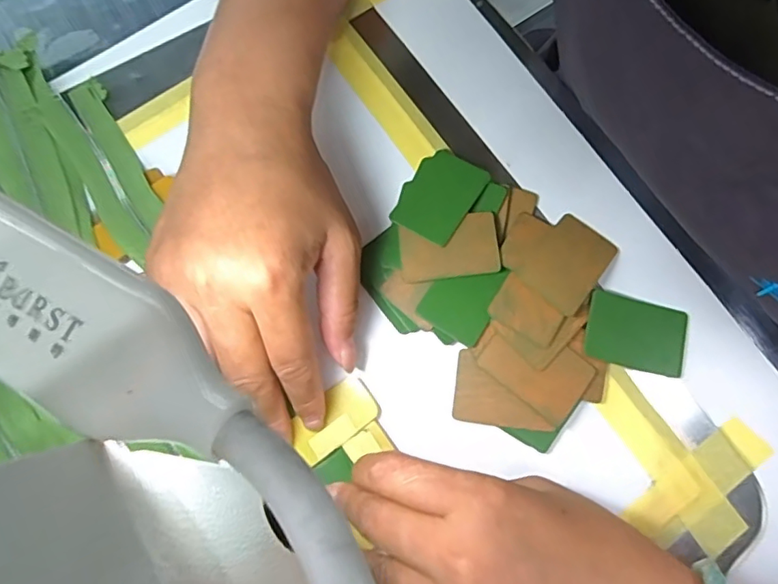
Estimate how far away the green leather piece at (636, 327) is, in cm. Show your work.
Edge pixels: (587, 322), (685, 349)
True size ~ 5.3 cm
Apparent size = sqrt((685 - 587)**2 + (349 - 322)**2) = 102 px
Focal length ~ 530 px
Distance = focal length * true size / apparent size = 530 * 5.3 / 102 = 27.5 cm
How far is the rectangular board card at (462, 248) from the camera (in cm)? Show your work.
Edge pixels: (400, 254), (498, 241)
True size ~ 5.2 cm
Apparent size = sqrt((498 - 400)**2 + (254 - 241)**2) = 99 px
Distance = focal length * true size / apparent size = 530 * 5.2 / 99 = 27.8 cm
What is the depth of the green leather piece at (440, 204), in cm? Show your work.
Edge pixels: (463, 159), (414, 232)
True size ~ 4.8 cm
Apparent size = sqrt((463 - 414)**2 + (232 - 159)**2) = 88 px
Distance = focal length * true size / apparent size = 530 * 4.8 / 88 = 28.9 cm
